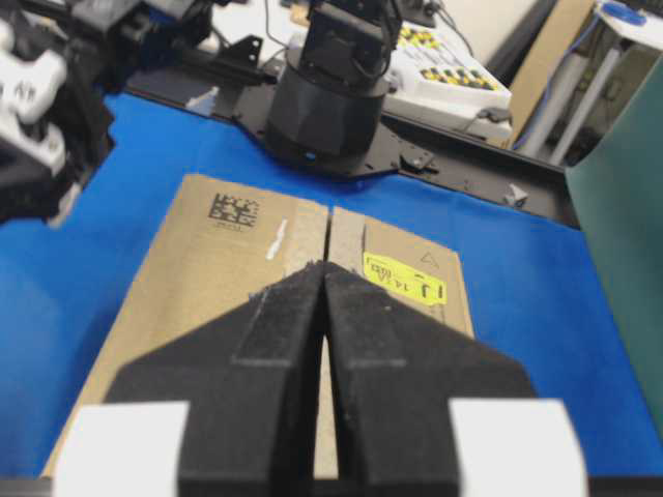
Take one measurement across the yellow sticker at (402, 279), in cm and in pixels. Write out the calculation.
Actual size ~ 6.1 cm
Edge pixels: (363, 262), (447, 299)
Size in the image = sqrt((447 - 363)**2 + (299 - 262)**2) = 92 px
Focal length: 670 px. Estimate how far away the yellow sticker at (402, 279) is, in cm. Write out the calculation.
Distance = focal length * actual size / size in the image = 670 * 6.1 / 92 = 44.4 cm
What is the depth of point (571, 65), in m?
2.826
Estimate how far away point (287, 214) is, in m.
0.461
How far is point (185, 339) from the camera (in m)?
0.109
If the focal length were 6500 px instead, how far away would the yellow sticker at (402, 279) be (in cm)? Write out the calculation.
Distance = focal length * actual size / size in the image = 6500 * 6.1 / 92 = 431.0 cm
